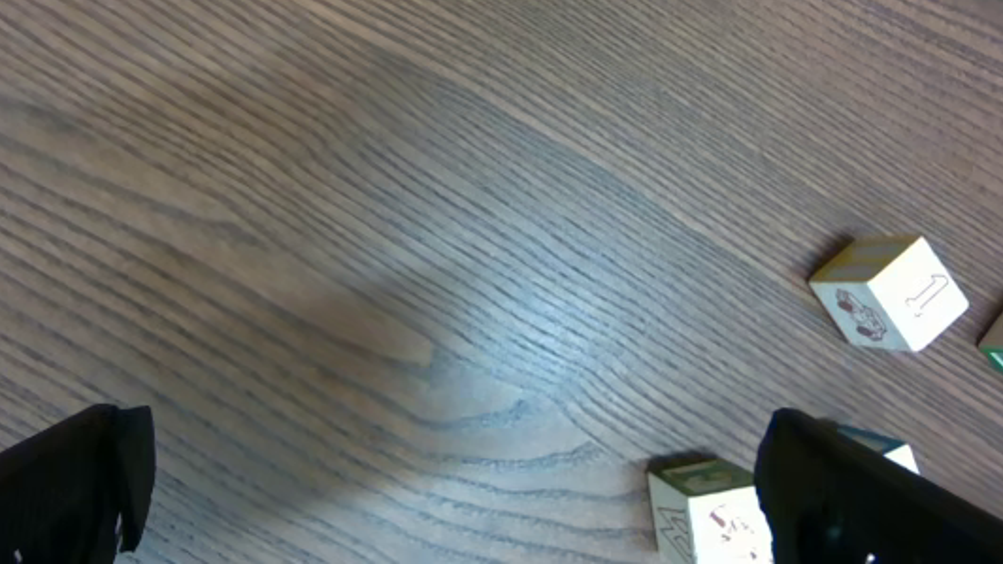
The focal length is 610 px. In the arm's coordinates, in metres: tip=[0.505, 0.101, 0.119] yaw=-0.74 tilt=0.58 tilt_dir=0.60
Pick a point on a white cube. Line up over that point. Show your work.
White cube: pixel (892, 298)
Going straight down, the gripper lands at: (377, 359)
Offset right in the picture ≈ 0.178 m
Offset up in the picture ≈ 0.023 m
Picture right, in the arm's axes = (cos(yaw), sin(yaw)) = (cos(-0.74), sin(-0.74)) = (0.738, -0.674)
Picture up, in the arm's axes = (-sin(yaw), cos(yaw)) = (0.674, 0.738)
Move = offset right · picture right + offset up · picture up = 0.178 · (0.738, -0.674) + 0.023 · (0.674, 0.738) = (0.147, -0.103) m
Target = tip + move = (0.505, 0.101) + (0.147, -0.103) = (0.652, -0.002) m
Distance to move = √(0.147² + (-0.103)²) = 0.179 m
Lined up before the move (within 0.02 m)? 0.179 ≥ 0.02, so no
